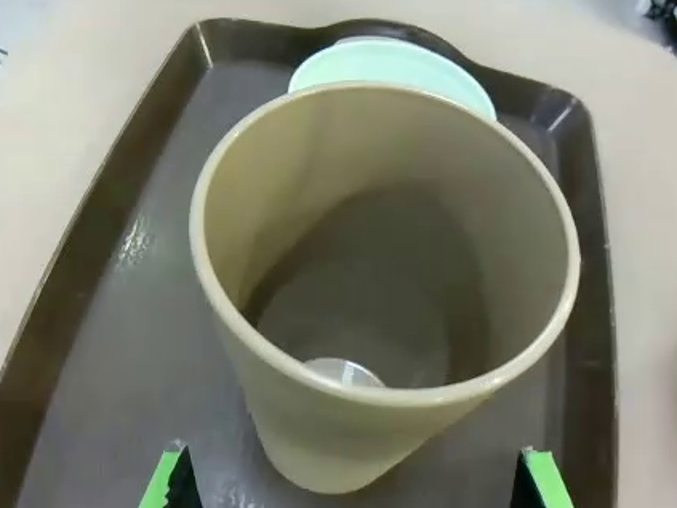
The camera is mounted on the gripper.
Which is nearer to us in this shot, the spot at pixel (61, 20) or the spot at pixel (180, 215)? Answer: The spot at pixel (180, 215) is closer to the camera.
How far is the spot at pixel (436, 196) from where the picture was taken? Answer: Somewhere near 157 millimetres.
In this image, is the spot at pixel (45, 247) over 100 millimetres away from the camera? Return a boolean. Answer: True
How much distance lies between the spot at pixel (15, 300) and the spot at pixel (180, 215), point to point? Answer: About 103 millimetres apart.
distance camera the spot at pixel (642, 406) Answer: About 273 millimetres.
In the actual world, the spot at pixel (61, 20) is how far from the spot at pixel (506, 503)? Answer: Best guess: 474 millimetres.
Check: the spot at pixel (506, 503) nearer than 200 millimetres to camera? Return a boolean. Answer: False
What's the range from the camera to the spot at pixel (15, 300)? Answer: 280 millimetres from the camera.
